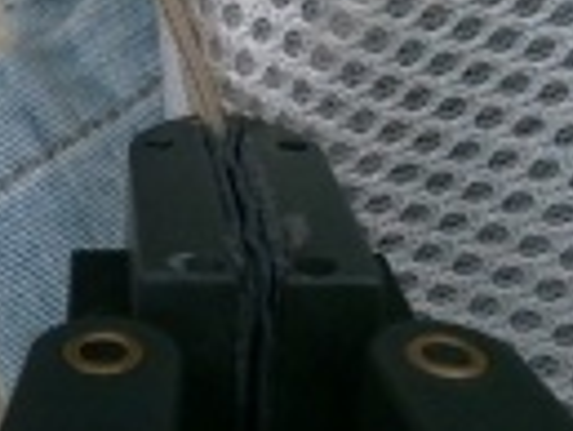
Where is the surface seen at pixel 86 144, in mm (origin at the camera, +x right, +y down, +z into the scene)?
(-30, -11, 142)

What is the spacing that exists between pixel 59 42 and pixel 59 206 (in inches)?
1.20

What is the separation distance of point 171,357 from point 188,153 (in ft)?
0.11

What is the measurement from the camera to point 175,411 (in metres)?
0.07

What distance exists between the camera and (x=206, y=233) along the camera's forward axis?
0.281 feet

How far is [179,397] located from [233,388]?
0.01 m

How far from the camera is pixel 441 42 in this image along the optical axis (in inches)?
4.64

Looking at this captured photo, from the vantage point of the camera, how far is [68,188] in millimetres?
141

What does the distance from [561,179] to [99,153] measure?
0.06 meters

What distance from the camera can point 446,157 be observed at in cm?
12.0

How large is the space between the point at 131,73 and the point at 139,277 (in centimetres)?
7.0

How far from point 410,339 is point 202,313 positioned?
0.054 ft

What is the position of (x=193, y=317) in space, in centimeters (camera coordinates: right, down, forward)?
(-0.8, 0.8, 8.0)

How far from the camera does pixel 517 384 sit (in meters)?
0.07

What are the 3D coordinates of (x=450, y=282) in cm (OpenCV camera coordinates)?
(1.9, 0.8, 12.1)

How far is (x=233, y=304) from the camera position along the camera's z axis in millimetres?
81

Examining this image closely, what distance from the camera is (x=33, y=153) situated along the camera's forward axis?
146 millimetres

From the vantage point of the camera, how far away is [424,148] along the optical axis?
12.1 centimetres
